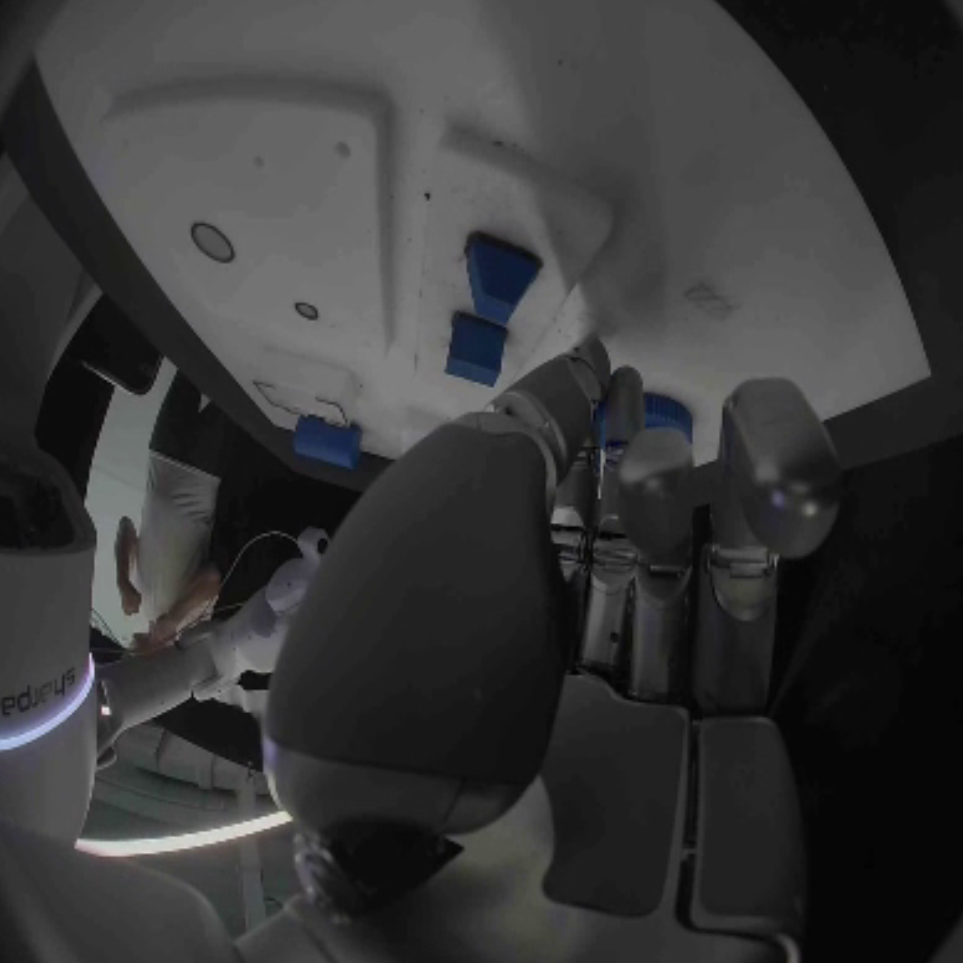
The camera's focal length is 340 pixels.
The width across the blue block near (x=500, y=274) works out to 0.7 in.
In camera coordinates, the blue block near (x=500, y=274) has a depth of 3.6 in.
